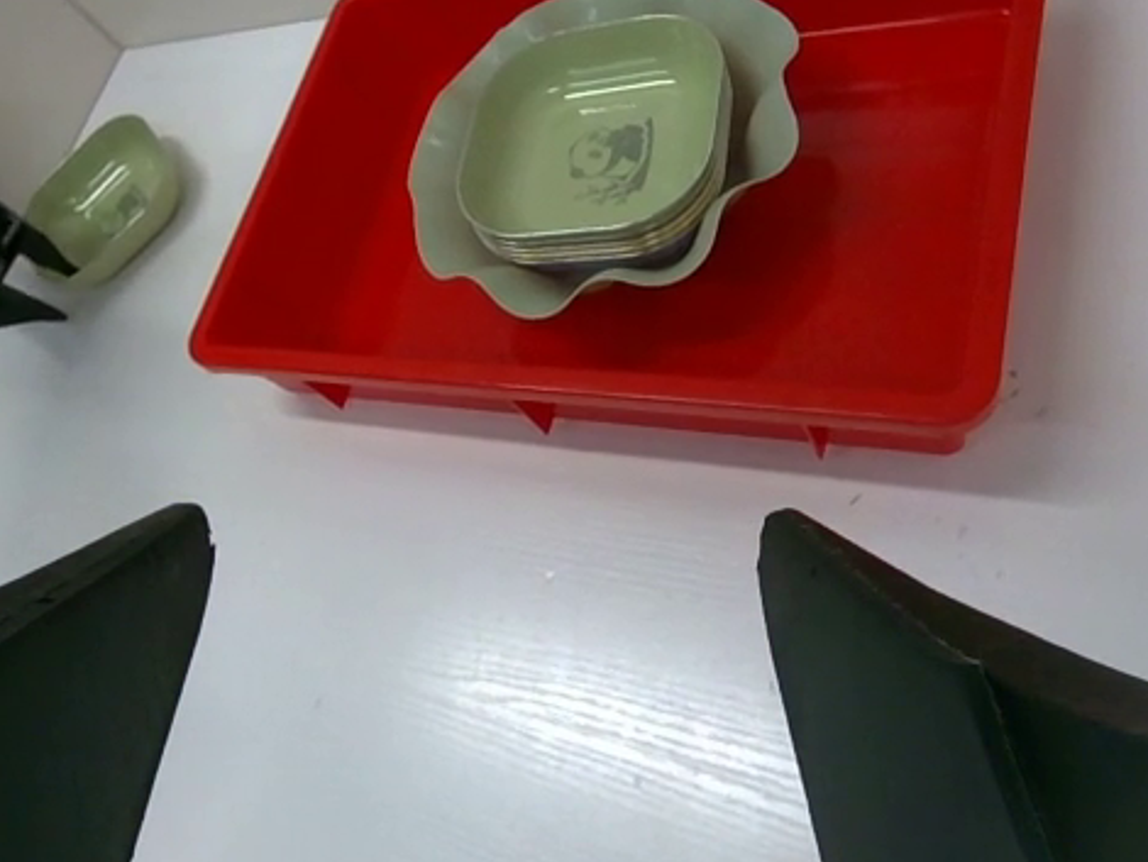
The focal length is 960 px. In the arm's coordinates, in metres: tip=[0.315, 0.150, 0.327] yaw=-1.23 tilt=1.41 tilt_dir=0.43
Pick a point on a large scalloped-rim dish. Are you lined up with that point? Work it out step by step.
Large scalloped-rim dish: at (758, 40)
Going straight down, the gripper lands at: (846, 788)
Offset right in the image ≈ 0.024 m, ignoring height (the point only appears left of the landing spot because of the viewpoint)
Offset up in the image ≈ 0.352 m
Image right, in the arm's axes = (cos(yaw), sin(yaw)) = (cos(-1.23), sin(-1.23)) = (0.334, -0.942)
Image up, in the arm's axes = (-sin(yaw), cos(yaw)) = (0.942, 0.334)
Move = offset right * image right + offset up * image up = 0.024 * (0.334, -0.942) + 0.352 * (0.942, 0.334) = (0.340, 0.095) m
Goal = tip + move = (0.315, 0.150) + (0.340, 0.095) = (0.655, 0.245) m
Length of the move = sqrt(0.340^2 + 0.095^2) = 0.353 m
Lined up (within 0.02 m)? 0.353 >= 0.02, so no
